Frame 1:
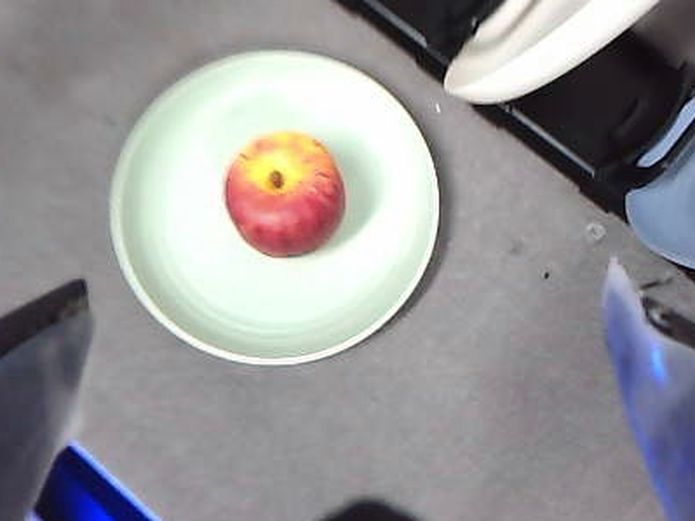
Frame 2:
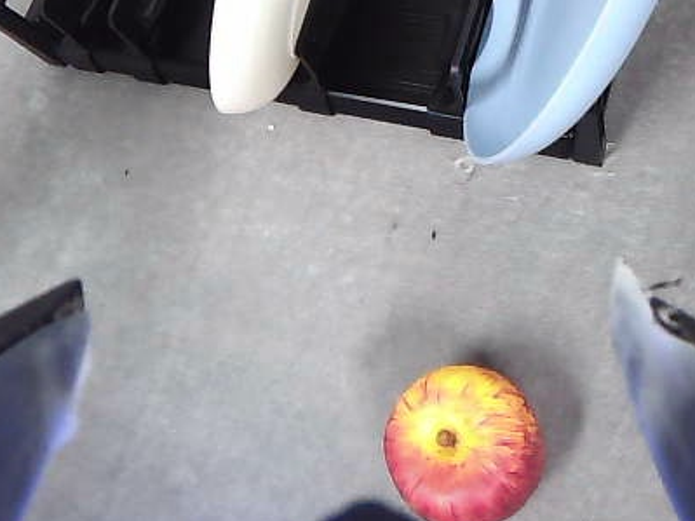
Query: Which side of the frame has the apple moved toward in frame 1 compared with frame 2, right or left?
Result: left
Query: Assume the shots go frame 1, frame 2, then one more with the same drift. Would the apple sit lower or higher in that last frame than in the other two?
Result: lower
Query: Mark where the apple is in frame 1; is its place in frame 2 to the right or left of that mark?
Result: right
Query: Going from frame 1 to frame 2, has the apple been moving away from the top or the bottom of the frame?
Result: the top
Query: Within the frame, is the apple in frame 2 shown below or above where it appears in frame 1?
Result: below
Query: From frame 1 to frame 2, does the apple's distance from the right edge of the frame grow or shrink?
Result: shrink
